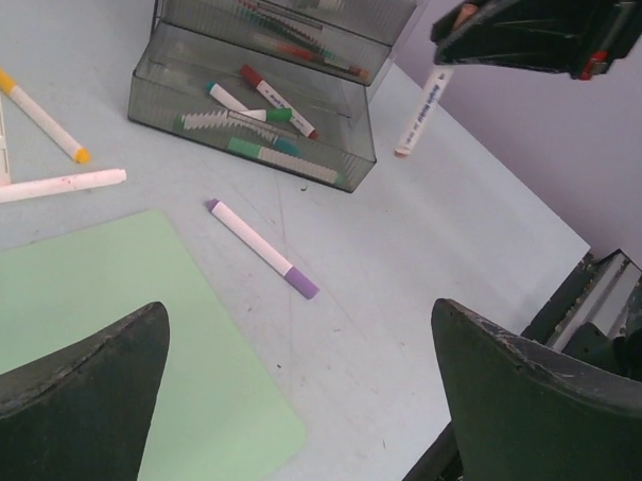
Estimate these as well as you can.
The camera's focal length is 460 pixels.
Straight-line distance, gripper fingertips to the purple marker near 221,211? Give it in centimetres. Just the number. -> 26.4
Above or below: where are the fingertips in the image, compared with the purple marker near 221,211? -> below
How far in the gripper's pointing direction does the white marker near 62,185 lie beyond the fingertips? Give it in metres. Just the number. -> 0.183
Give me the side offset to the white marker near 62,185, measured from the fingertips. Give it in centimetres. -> left: 18.4
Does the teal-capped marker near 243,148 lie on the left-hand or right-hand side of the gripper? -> left
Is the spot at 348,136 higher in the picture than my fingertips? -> yes
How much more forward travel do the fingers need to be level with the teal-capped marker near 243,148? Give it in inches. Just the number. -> 11.3
